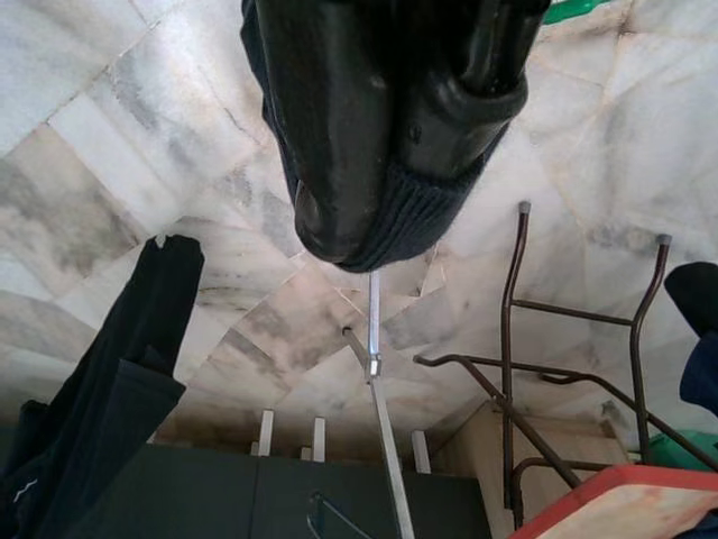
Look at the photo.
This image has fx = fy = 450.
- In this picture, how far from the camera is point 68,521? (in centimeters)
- 55.9 cm from the camera.
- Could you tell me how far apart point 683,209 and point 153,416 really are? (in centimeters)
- Roughly 122.2 cm.
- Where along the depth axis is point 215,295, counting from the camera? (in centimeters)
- It's 118.4 cm away.
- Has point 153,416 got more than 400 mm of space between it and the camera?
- yep
